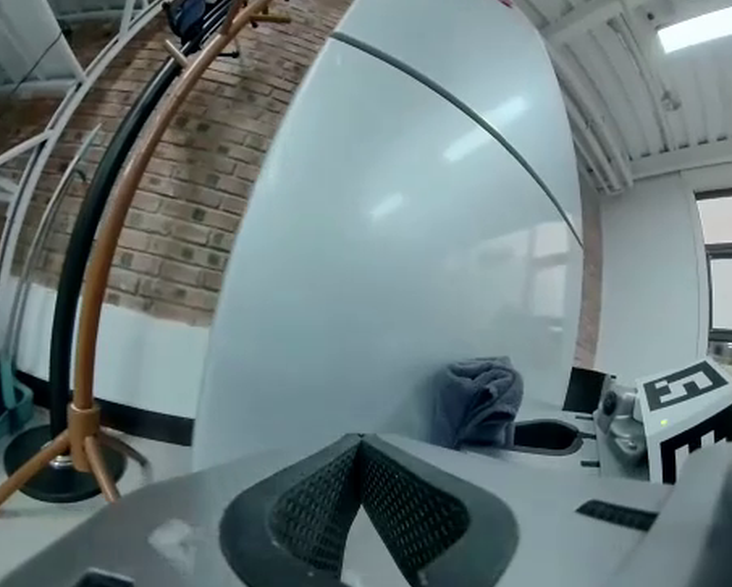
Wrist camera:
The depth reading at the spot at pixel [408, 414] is 6.9 in.
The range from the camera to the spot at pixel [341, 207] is 6.1 in.
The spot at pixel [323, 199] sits 5.9 in from the camera.
